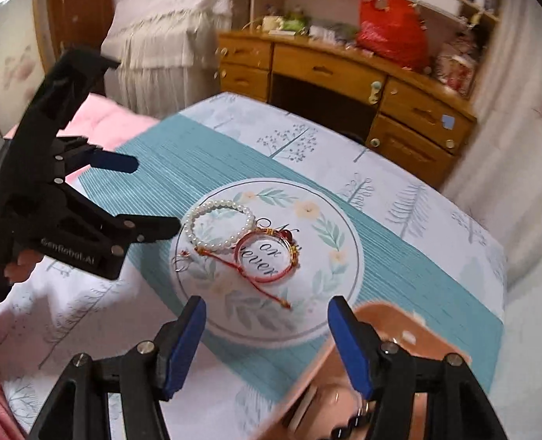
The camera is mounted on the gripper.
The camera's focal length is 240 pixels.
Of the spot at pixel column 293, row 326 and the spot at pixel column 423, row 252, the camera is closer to the spot at pixel column 293, row 326.
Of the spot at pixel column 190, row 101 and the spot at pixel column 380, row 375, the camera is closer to the spot at pixel column 380, row 375.
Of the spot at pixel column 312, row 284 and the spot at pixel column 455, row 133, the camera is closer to the spot at pixel column 312, row 284.
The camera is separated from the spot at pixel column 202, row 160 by 0.327 metres.
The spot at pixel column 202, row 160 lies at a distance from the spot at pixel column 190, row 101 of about 1.088 metres.
